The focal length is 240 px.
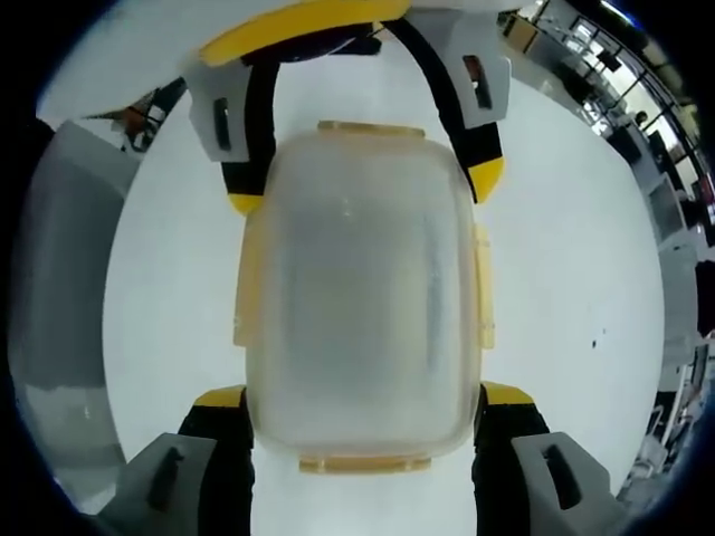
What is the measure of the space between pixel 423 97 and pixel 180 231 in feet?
1.004

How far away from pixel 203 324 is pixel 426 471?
0.731ft

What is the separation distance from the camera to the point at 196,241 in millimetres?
169

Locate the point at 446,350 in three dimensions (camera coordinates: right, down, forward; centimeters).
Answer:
(4.4, 3.9, 11.4)

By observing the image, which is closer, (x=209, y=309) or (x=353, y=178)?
(x=353, y=178)

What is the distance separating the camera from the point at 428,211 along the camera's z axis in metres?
0.128

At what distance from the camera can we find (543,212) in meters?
0.203

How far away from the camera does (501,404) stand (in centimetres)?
7.5

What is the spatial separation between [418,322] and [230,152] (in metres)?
0.123

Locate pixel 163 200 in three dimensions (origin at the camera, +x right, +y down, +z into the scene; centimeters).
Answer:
(-20.7, -7.8, 17.4)

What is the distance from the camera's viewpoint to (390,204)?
0.128 meters

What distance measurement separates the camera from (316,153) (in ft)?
0.405

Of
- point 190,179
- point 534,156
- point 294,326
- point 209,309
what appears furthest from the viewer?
point 534,156

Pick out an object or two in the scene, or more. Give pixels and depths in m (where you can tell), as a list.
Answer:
- container [362, 290]: 0.120 m
- yellow latch [484, 285]

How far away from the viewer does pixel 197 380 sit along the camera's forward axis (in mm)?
147

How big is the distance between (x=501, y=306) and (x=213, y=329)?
0.237 m

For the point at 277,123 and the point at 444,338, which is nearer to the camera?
the point at 444,338

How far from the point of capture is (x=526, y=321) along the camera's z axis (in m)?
0.176
